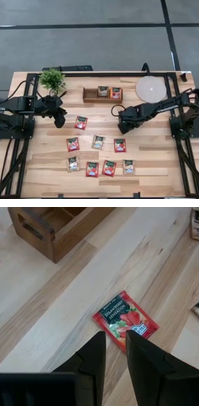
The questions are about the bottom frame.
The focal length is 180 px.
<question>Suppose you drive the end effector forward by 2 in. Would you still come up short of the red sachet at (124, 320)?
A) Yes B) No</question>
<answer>A</answer>
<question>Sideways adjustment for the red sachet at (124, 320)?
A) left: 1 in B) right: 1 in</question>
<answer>B</answer>
